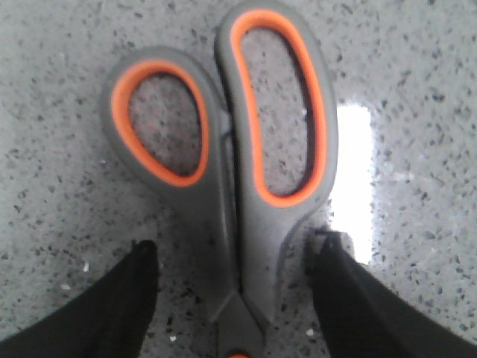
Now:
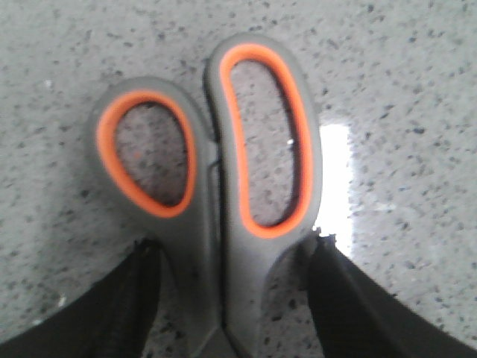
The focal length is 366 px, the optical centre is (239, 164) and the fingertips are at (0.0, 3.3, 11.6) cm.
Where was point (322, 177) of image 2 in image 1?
[337, 146]
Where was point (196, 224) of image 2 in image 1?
[211, 193]
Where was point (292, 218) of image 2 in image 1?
[307, 188]
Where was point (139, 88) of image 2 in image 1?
[151, 58]
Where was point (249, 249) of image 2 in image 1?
[264, 218]
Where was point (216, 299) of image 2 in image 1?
[232, 265]
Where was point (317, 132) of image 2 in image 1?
[331, 100]
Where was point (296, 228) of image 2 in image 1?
[311, 198]
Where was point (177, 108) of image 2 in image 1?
[189, 78]
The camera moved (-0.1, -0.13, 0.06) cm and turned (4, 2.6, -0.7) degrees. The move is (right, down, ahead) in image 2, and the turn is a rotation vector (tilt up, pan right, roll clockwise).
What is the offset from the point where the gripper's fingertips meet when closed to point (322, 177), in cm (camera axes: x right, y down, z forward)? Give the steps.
Match in image 1: (337, 146)
Lens distortion: small
Without the rotation = (337, 146) rotated by (-4, -2.6, 0.7) degrees = (319, 173)
Parallax in y = 173 - 177 = -4 px, too small to triangulate
Depth: about 12.1 cm
Right of the camera = (x - centre x) * depth / focal length = (322 - 239) * 12.1 / 366 = 2.7 cm
Down from the camera = (y - centre y) * depth / focal length = (177 - 164) * 12.1 / 366 = 0.4 cm
Offset = (right, down, depth) - fingertips = (2.7, 0.4, 12.1) - (0.0, 3.3, 11.6) = (2.7, -2.9, 0.5) cm
Between the fingers? no
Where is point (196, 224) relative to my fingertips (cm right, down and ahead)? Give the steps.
Match in image 1: (211, 193)
Lens distortion: small
Without the rotation = (211, 193) rotated by (-4, -2.6, 0.7) degrees = (193, 219)
Parallax in y = 219 - 224 = -5 px, too small to triangulate
Depth: about 11.7 cm
Right of the camera = (x - centre x) * depth / focal length = (196 - 239) * 11.7 / 366 = -1.4 cm
Down from the camera = (y - centre y) * depth / focal length = (224 - 164) * 11.7 / 366 = 1.9 cm
Offset = (right, down, depth) - fingertips = (-1.4, 1.9, 11.7) - (0.0, 3.3, 11.6) = (-1.4, -1.4, 0.1) cm
Between the fingers? maybe
